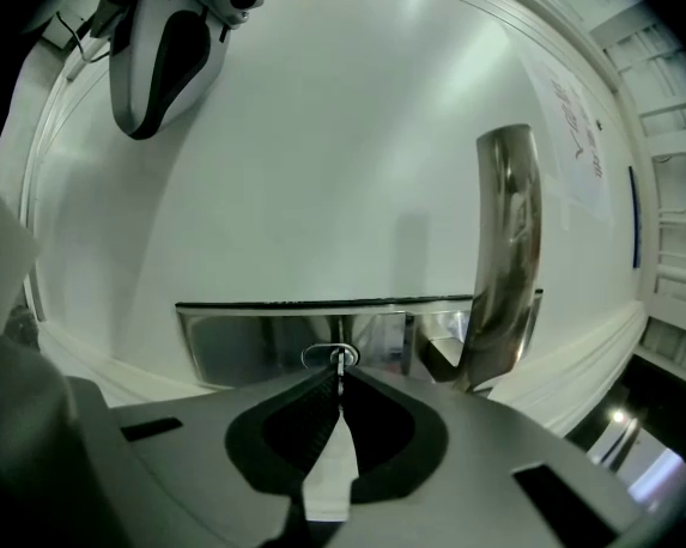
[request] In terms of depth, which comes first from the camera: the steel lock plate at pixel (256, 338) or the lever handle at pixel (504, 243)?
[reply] lever handle
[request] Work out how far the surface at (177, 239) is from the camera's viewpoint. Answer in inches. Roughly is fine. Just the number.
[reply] 4
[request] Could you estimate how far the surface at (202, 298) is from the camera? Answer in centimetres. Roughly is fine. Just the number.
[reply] 12
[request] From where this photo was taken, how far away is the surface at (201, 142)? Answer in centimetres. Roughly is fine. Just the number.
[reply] 10
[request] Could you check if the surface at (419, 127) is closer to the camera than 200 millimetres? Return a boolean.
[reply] True
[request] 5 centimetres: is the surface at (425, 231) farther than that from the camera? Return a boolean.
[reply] True
